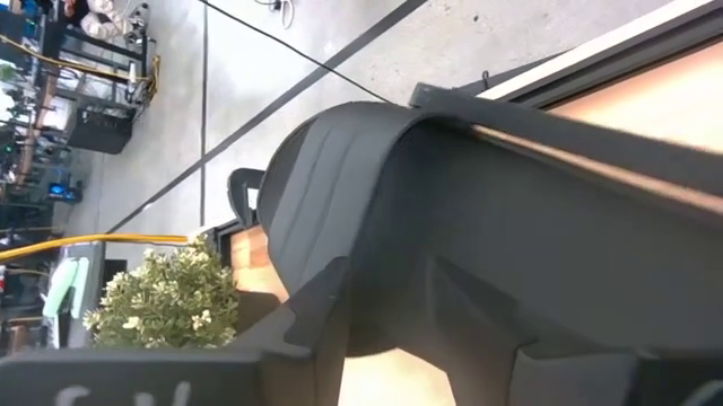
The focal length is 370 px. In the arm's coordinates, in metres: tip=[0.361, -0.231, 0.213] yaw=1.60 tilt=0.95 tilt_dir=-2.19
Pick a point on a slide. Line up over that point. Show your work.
Slide: at (373, 169)
Where the gripper would land: (610, 265)
Error right in the picture ≈ -0.021 m
Error up in the picture ≈ 0.037 m
Picture right, in the arm's axes = (cos(yaw), sin(yaw)) = (cos(1.60), sin(1.60)) = (-0.029, 1.000)
Picture up, in the arm's axes = (-sin(yaw), cos(yaw)) = (-1.000, -0.029)
Move = error right × picture right + error up × picture up = -0.021 × (-0.029, 1.000) + 0.037 × (-1.000, -0.029) = (-0.036, -0.022) m
Target = tip + move = (0.361, -0.231) + (-0.036, -0.022) = (0.325, -0.253) m
Length of the move = √((-0.036)² + (-0.022)²) = 0.042 m
Lined up to begin with (within 0.02 m)? 0.042 ≥ 0.02, so no
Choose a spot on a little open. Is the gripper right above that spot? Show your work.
Little open: at (384, 281)
Where the gripper would land: (610, 265)
Error right in the picture ≈ -0.027 m
Error up in the picture ≈ -0.005 m
Picture right, in the arm's axes = (cos(yaw), sin(yaw)) = (cos(1.60), sin(1.60)) = (-0.029, 1.000)
Picture up, in the arm's axes = (-sin(yaw), cos(yaw)) = (-1.000, -0.029)
Move = error right × picture right + error up × picture up = -0.027 × (-0.029, 1.000) + (-0.005) × (-1.000, -0.029) = (0.006, -0.027) m
Target = tip + move = (0.361, -0.231) + (0.006, -0.027) = (0.367, -0.258) m
Length of the move = √(0.006² + (-0.027)²) = 0.028 m
Lined up (within 0.02 m)? 0.028 ≥ 0.02, so no
